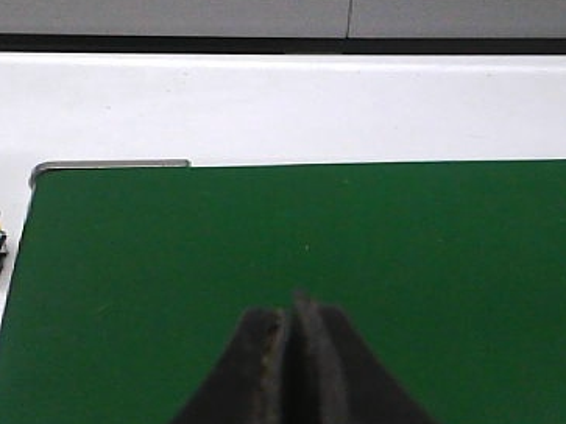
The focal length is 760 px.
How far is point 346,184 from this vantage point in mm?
387

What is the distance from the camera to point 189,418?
84 mm

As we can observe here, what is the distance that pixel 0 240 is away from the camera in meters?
0.424

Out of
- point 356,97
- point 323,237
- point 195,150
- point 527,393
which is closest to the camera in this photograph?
point 527,393

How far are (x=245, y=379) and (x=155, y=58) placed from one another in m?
0.496

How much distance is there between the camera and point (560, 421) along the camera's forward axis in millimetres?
305

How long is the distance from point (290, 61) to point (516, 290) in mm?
283

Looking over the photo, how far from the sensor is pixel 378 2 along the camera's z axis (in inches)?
21.52

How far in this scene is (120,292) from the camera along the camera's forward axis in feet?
1.117

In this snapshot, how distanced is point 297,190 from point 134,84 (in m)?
0.209

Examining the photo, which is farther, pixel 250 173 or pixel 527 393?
pixel 250 173

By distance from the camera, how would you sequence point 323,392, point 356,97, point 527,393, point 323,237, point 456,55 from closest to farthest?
point 323,392
point 527,393
point 323,237
point 356,97
point 456,55

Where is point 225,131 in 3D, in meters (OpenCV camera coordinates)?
(-0.039, -0.054, 0.513)

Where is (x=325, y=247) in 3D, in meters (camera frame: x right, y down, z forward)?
(0.020, 0.016, 0.361)

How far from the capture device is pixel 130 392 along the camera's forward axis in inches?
12.12

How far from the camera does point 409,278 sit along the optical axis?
349 millimetres

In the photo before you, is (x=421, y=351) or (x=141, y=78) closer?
(x=421, y=351)

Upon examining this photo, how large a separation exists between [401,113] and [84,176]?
23.9 centimetres

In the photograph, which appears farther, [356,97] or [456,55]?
[456,55]

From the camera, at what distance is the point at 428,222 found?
37.2cm

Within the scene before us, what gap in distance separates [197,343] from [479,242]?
14.1 centimetres

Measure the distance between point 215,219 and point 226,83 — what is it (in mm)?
200

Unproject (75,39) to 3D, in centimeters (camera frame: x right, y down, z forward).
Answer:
(-15.4, -12.8, 56.6)
